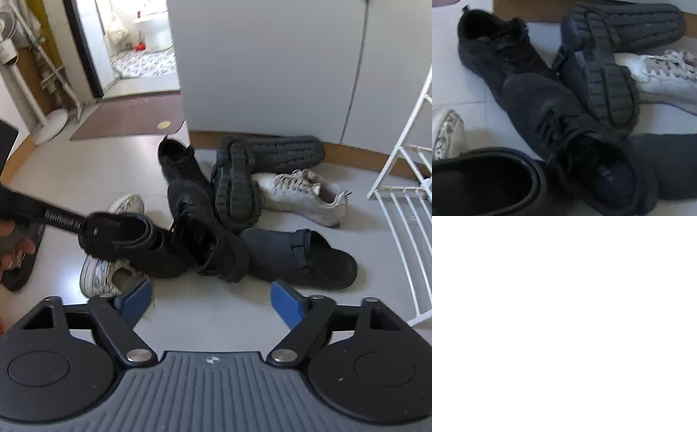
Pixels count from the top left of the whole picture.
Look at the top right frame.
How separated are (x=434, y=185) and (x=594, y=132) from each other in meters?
0.200

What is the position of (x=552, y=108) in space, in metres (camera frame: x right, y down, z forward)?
(-0.017, 0.000, 0.418)

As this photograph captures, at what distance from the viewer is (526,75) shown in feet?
1.541

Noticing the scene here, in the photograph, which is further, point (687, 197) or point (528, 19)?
point (528, 19)

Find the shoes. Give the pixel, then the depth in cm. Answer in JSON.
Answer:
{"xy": [582, 114], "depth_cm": 41.6}

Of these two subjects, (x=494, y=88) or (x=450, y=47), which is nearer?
(x=494, y=88)

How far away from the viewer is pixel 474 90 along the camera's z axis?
553mm

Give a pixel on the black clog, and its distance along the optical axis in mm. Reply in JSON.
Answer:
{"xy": [474, 198], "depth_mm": 320}

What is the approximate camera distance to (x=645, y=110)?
23.38 inches

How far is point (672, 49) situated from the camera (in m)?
0.726

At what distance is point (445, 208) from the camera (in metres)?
0.276

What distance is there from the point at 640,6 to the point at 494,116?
39.5cm

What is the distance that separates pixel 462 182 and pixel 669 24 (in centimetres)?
55.1

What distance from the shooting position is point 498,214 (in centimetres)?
28.8

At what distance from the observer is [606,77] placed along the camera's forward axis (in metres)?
0.488

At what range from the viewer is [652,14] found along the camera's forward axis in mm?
624

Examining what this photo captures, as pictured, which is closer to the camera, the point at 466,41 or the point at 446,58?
the point at 466,41

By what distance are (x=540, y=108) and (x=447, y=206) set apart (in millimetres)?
199

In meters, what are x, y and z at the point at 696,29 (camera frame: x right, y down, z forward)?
(0.358, -0.232, 0.743)
